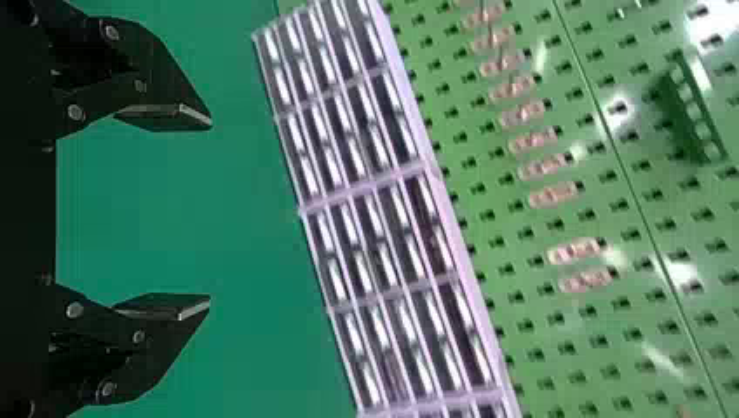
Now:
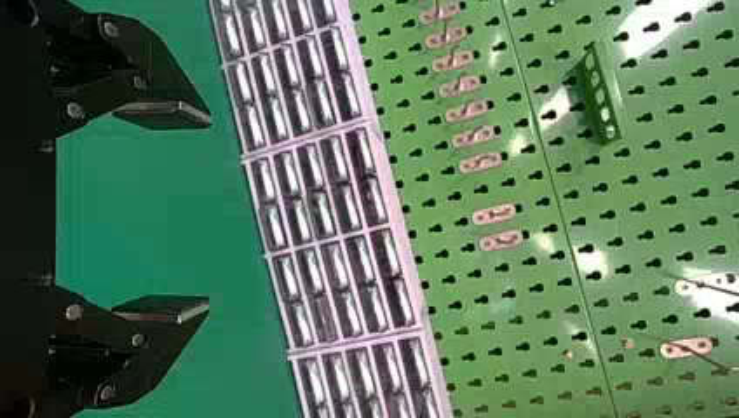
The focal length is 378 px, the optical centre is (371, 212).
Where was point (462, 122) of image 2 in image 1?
[528, 153]
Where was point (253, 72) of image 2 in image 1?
[305, 122]
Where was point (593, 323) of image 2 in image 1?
[711, 374]
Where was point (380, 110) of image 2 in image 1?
[436, 146]
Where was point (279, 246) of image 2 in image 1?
[342, 301]
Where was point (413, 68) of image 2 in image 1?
[469, 100]
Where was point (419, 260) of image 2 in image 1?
[490, 306]
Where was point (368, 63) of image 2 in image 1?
[420, 99]
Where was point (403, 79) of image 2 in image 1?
[458, 112]
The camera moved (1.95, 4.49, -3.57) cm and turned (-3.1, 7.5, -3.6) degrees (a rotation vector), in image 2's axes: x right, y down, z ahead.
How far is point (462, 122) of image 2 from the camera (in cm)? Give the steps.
In image 1: (528, 153)
Lens distortion: small
With the camera's turn undone = (528, 153) rotated by (3.1, -7.5, 3.6) degrees = (478, 143)
Parallax in y = 143 - 122 = 21 px
Pixels from centre = 143 - 212 = -69 px
Depth = (focal length * move down - pixels from centre * move ahead) / parallax = (378 * 4.49 - (-69) * (-3.57)) / 21 = (1697.22 - 246.33) / 21 = 1450.89 / 21 = 69.1 cm
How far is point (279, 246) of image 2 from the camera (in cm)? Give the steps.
In image 1: (342, 301)
Lens distortion: small
With the camera's turn undone = (342, 301) rotated by (3.1, -7.5, 3.6) degrees = (287, 278)
Parallax in y = 278 - 246 = 32 px
Pixels from centre = 278 - 212 = 66 px
Depth = (focal length * move down - pixels from centre * move ahead) / parallax = (378 * 4.49 - 66 * (-3.57)) / 32 = (1697.22 - (-235.62)) / 32 = 1932.84 / 32 = 60.4 cm
